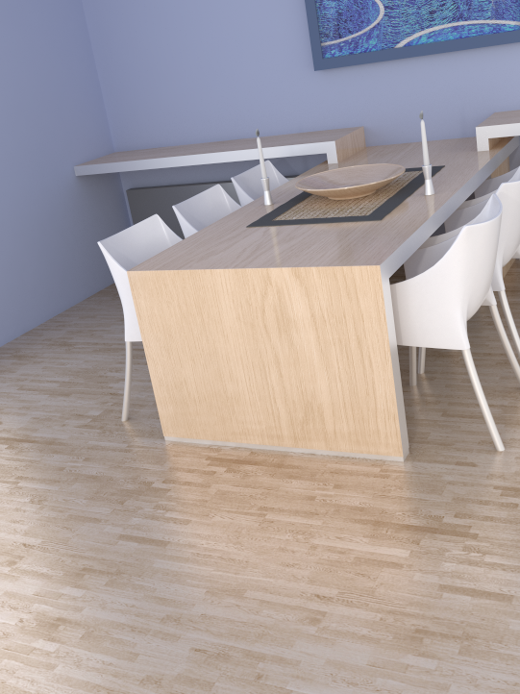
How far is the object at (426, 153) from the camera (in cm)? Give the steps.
Opposite edges: (421, 111), (429, 195)
Physical size: about 34.9 cm
Size in pixels = sqrt((429 - 421)^2 + (195 - 111)^2) = 84 px
Focal length: about 850 px
Depth = focal length * physical size / size in pixels = 850 * 34.9 / 84 = 353.2 cm
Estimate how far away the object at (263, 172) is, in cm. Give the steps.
Opposite edges: (258, 132), (268, 205)
Physical size: about 33.8 cm
Size in pixels = sqrt((268 - 258)^2 + (205 - 132)^2) = 74 px
Depth = focal length * physical size / size in pixels = 850 * 33.8 / 74 = 388.2 cm
